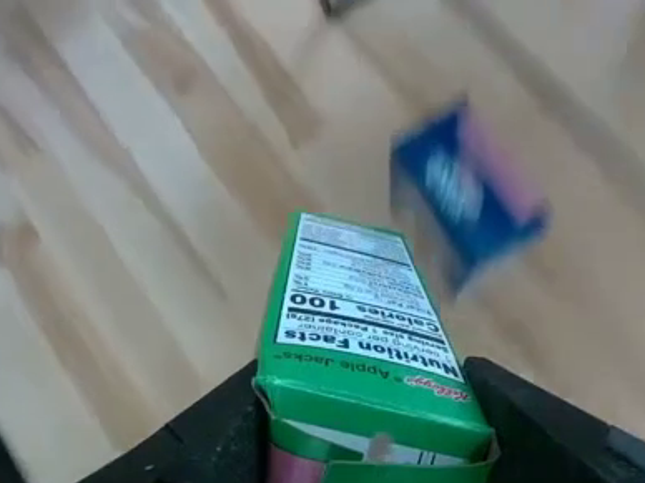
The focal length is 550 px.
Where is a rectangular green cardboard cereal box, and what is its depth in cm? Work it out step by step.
Location: (368, 359)
Endpoints: (264, 404), (481, 412)
Apparent span = √((481 − 264)² + (412 − 404)²) = 217 px
Actual span ≈ 3.6 cm
Depth = focal length × actual span / apparent span = 550 × 3.6 / 217 = 9.1 cm
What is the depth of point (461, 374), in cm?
10.2
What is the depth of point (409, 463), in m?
0.087
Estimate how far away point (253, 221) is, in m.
0.388
